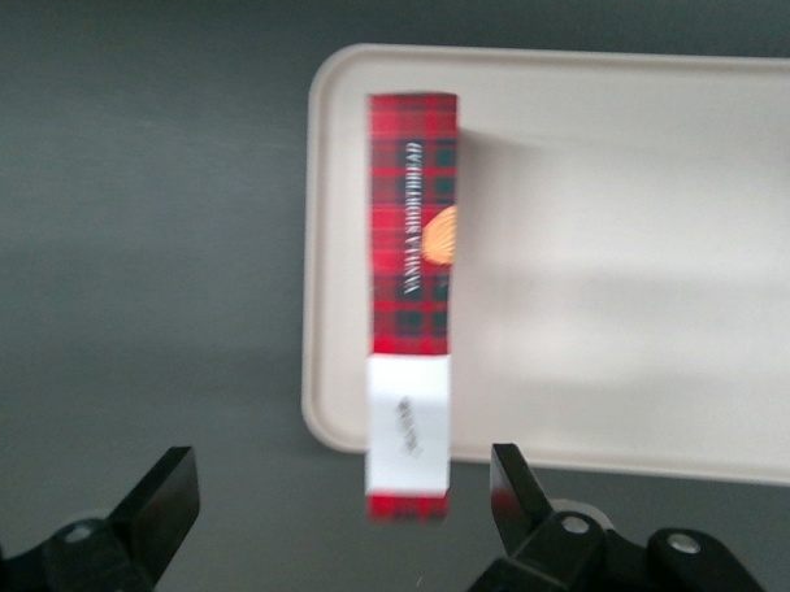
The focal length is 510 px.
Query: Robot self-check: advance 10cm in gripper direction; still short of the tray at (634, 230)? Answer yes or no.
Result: yes
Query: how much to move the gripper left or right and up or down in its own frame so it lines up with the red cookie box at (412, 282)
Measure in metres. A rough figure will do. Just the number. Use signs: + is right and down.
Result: (0.03, -0.04)
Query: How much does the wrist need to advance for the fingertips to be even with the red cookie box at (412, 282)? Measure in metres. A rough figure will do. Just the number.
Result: 0.08
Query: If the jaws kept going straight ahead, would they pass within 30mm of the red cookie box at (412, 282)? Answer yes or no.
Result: no
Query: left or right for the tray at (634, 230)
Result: right
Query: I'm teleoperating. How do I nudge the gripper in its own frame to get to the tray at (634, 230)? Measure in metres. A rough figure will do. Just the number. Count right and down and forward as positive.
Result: (0.18, -0.06, 0.17)
